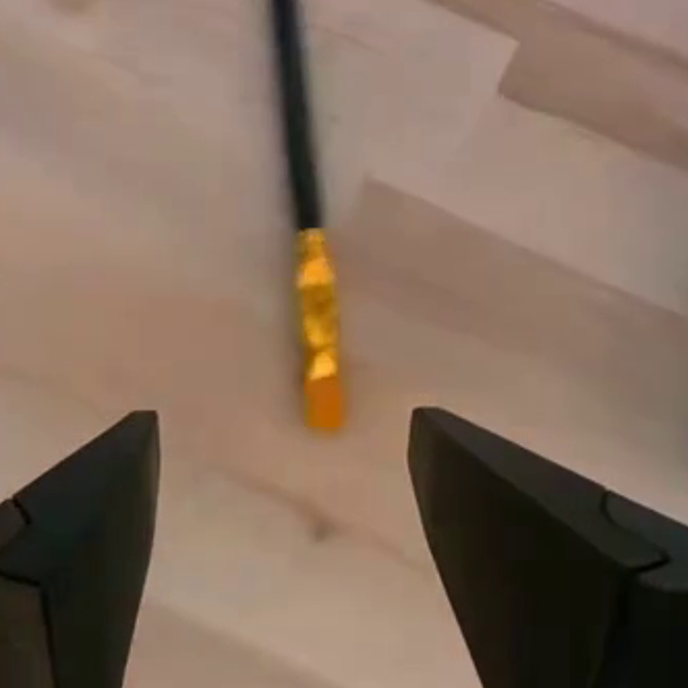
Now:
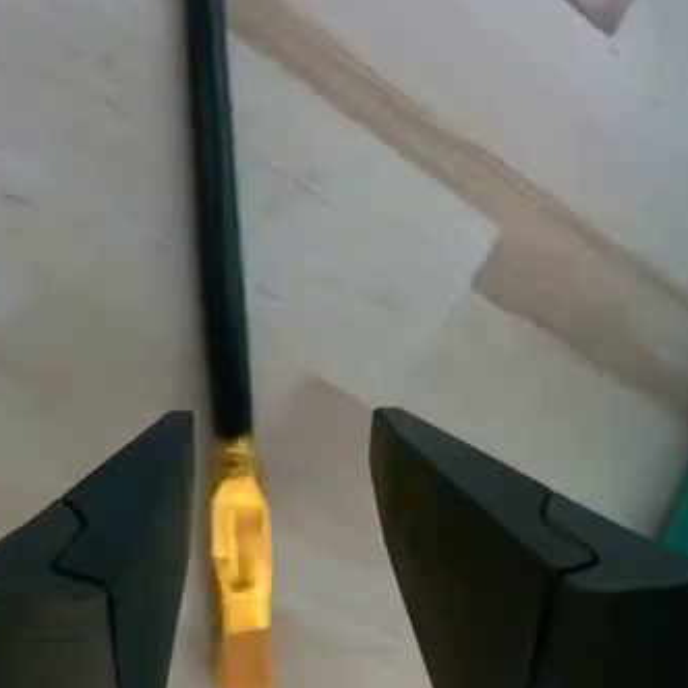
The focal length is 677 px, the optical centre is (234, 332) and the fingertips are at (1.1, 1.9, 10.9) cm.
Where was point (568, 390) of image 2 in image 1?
[600, 169]
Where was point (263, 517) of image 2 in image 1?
[333, 292]
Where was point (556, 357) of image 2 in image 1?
[581, 141]
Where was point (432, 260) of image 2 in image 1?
[460, 75]
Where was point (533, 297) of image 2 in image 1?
[557, 94]
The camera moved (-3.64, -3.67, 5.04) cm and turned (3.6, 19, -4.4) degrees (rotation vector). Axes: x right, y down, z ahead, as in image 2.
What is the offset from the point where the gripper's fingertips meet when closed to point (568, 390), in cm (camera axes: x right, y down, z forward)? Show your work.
Same point in image 1: (600, 169)
Lens distortion: small
Without the rotation = (600, 169) rotated by (-3.6, -19, 4.4) degrees = (352, 246)
Shift in x = 352 - 568 = -216 px
Pixels from centre = 352 - 234 = 118 px
Depth = (focal length * move right - pixels from centre * move ahead) / shift = (677 * (-3.64) - 118 * 5.04) / (-216) = (-2464.28 - 594.72) / (-216) = -3059 / (-216) = 14.2 cm
Right of the camera = (x - centre x) * depth / focal length = (568 - 234) * 14.2 / 677 = 7.0 cm
Down from the camera = (y - centre y) * depth / focal length = (390 - 332) * 14.2 / 677 = 1.2 cm
From the fingertips = (right, down, depth) - fingertips = (7.0, 1.2, 14.2) - (1.1, 1.9, 10.9) = (5.9, -0.7, 3.3) cm
If I closed now, would that point be between the fingertips? no
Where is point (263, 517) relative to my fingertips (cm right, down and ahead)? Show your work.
Same point in image 1: (333, 292)
Lens distortion: small
Without the rotation = (333, 292) rotated by (-3.6, -19, 4.4) degrees = (108, 334)
Shift in y = 334 - 517 = -183 px
Pixels from centre = 334 - 332 = 2 px
Depth = (focal length * move down - pixels from centre * move ahead) / shift = (677 * (-3.67) - 2 * 5.04) / (-183) = (-2484.59 - 10.08) / (-183) = -2494.67 / (-183) = 13.6 cm
Right of the camera = (x - centre x) * depth / focal length = (263 - 234) * 13.6 / 677 = 0.6 cm
Down from the camera = (y - centre y) * depth / focal length = (517 - 332) * 13.6 / 677 = 3.7 cm
From the fingertips = (right, down, depth) - fingertips = (0.6, 3.7, 13.6) - (1.1, 1.9, 10.9) = (-0.5, 1.8, 2.7) cm
If I closed now, would that point be between the fingertips? no
